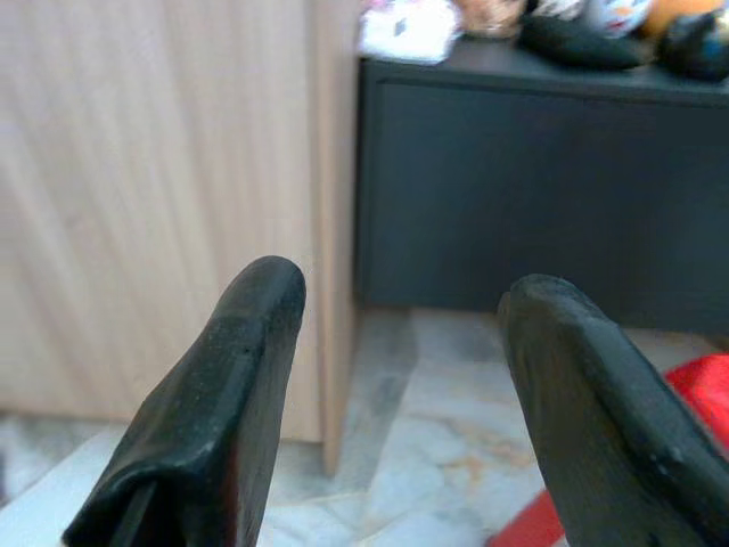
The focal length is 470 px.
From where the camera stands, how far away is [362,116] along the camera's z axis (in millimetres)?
527

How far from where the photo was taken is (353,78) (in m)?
0.480

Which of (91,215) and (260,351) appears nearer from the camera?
(260,351)

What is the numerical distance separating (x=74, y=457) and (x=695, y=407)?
80.6 centimetres

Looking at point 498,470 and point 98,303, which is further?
point 498,470

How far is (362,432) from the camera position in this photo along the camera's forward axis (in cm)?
77.9

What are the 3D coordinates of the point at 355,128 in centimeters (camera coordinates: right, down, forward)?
(-1.3, -16.6, 54.1)

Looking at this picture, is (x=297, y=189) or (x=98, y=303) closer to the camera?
(x=297, y=189)

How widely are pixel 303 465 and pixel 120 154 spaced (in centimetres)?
53.3

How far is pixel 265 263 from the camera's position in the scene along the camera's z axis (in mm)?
102

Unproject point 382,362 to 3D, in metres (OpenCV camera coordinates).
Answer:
(0.029, 0.177, 0.899)

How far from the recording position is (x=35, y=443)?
727 millimetres

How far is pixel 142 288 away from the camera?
491 mm

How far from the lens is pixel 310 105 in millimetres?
352

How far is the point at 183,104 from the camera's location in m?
0.359

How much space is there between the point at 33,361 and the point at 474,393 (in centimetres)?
68.4

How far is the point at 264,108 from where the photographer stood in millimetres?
356

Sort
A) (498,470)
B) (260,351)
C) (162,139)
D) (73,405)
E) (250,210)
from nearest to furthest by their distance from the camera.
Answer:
1. (260,351)
2. (162,139)
3. (250,210)
4. (73,405)
5. (498,470)

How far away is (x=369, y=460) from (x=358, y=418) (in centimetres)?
8.0

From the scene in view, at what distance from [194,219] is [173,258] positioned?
58mm

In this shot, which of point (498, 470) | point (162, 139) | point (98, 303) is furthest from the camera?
point (498, 470)

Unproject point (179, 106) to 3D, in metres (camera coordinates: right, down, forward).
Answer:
(-0.146, -0.128, 0.360)

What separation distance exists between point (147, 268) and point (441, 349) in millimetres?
617
